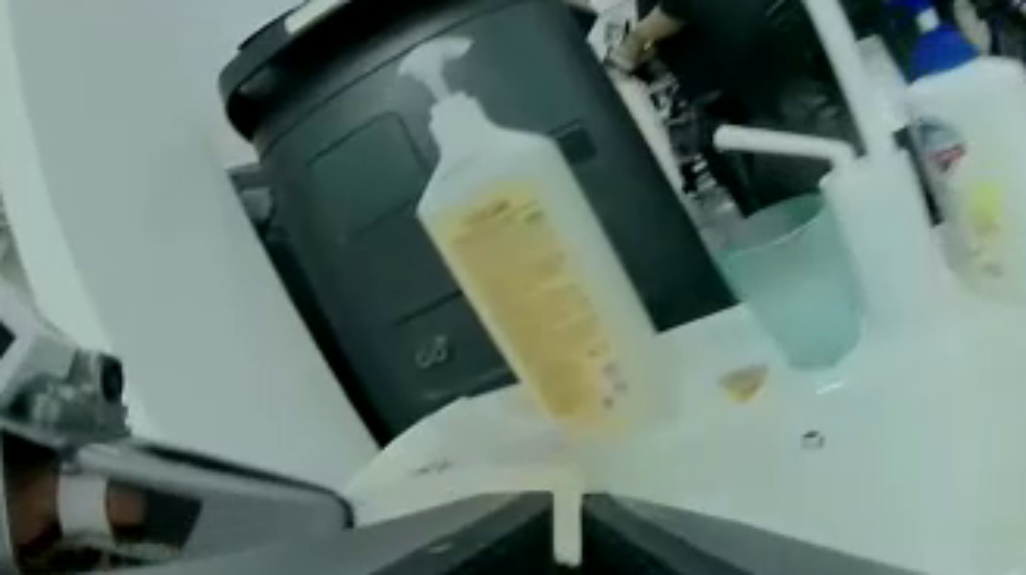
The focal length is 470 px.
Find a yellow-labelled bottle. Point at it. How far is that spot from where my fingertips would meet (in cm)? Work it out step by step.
Where the fingertips would meet: pixel (551, 484), depth ≈ 10.7 cm
Yellow-labelled bottle: pixel (505, 210), depth ≈ 28.9 cm
Forward = object depth - fingertip depth = 28.9 - 10.7 = 18.2 cm
Right of the fingertips ≈ -4.0 cm
Down from the fingertips ≈ -8.5 cm
Distance = √(forward² + right² + down²) = √(18.2² + (-4.0)² + (-8.5)²) = 20.5 cm
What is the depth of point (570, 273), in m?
0.295
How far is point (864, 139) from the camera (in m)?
0.258
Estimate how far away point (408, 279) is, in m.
0.601
